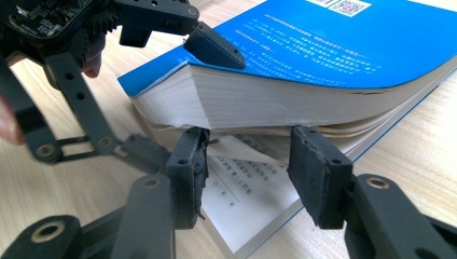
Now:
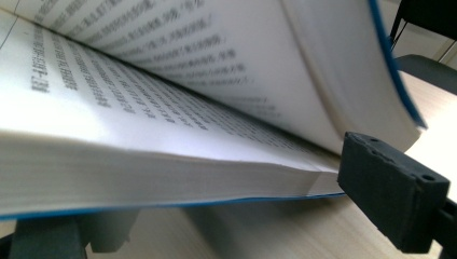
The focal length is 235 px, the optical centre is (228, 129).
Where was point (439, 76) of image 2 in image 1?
out of view
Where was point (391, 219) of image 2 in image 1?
on the gripper
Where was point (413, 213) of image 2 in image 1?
on the gripper
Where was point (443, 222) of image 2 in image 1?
on the gripper
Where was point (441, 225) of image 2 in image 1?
on the gripper
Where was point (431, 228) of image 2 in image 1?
on the gripper
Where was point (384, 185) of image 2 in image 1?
on the gripper
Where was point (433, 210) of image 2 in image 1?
on the gripper
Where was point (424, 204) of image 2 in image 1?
on the gripper
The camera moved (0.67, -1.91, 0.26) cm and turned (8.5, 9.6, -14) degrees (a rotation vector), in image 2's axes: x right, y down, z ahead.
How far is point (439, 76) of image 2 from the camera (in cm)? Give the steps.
Same point in image 1: out of view, so can't triangulate
Depth: about 95.1 cm
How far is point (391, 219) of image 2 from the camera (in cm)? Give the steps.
Same point in image 1: it moves with the camera, so can't triangulate
Depth: about 6.4 cm
